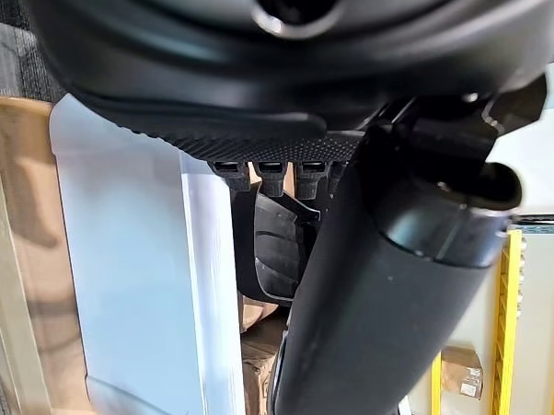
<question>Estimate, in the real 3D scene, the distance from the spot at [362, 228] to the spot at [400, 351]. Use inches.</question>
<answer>approx 1.5 in</answer>
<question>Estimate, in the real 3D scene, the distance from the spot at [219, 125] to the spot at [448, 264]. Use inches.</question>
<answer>approx 2.3 in</answer>
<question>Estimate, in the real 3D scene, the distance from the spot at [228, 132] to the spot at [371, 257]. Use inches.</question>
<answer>approx 1.7 in</answer>
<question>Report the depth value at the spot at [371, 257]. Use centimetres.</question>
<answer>Estimated at 6.3 cm.</answer>
